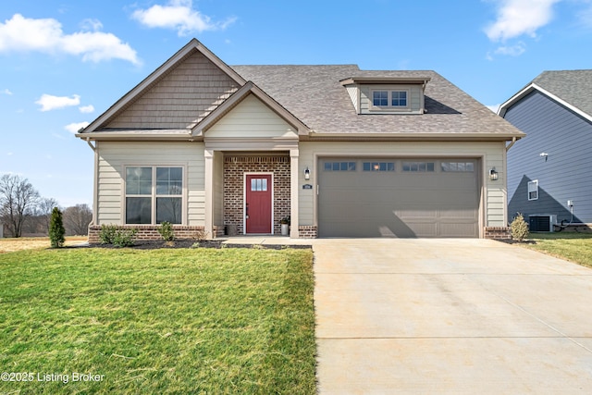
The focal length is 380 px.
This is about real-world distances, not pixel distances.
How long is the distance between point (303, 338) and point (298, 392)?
3.50ft

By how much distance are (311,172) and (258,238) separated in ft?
9.05

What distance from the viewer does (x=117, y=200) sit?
40.8 feet

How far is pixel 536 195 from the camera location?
19.9 metres

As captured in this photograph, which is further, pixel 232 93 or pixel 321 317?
pixel 232 93

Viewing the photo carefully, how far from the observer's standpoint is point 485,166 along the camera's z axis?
12453mm

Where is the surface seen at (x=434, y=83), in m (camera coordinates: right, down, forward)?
(5.84, -4.81, 15.97)

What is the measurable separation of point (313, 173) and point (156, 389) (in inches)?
379

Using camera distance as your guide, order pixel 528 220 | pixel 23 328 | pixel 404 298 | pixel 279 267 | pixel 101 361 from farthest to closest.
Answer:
pixel 528 220
pixel 279 267
pixel 404 298
pixel 23 328
pixel 101 361

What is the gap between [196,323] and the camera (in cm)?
455

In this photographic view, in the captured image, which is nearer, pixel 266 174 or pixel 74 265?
pixel 74 265

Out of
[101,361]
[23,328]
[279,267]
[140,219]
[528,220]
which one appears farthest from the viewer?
[528,220]

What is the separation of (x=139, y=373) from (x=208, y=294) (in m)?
2.20

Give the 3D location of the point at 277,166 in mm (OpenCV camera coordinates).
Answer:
(-681, -1130, 13578)

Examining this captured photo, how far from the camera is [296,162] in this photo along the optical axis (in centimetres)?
1216

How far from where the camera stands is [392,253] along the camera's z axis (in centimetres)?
927

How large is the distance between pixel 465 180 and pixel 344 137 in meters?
4.34

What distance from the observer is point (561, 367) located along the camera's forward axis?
3650mm

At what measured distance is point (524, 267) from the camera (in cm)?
784

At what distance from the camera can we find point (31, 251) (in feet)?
33.6

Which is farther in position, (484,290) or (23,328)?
(484,290)

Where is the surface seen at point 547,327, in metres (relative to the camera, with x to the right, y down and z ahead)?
(3.11, 1.61, 4.68)

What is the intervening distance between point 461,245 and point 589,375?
7447 millimetres
